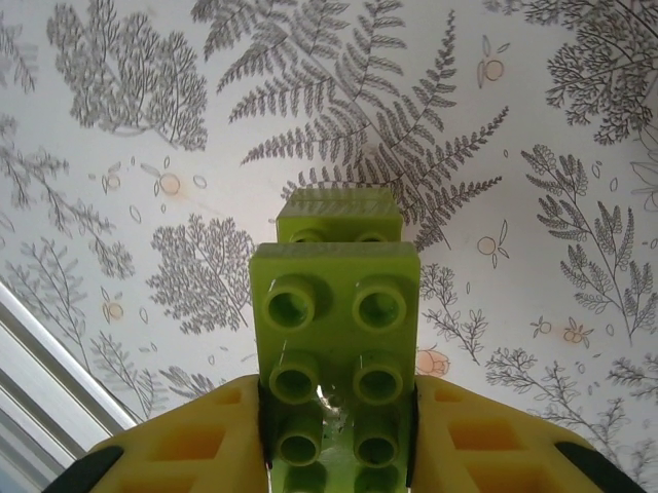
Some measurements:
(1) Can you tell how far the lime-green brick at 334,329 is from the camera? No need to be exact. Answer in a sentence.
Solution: The camera depth at the lime-green brick at 334,329 is 8 cm.
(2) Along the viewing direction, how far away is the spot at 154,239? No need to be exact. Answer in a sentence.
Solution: The depth of the spot at 154,239 is 19 cm.
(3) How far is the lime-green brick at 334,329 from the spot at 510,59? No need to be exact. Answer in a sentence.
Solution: distance from the lime-green brick at 334,329 to the spot at 510,59 is roughly 14 cm
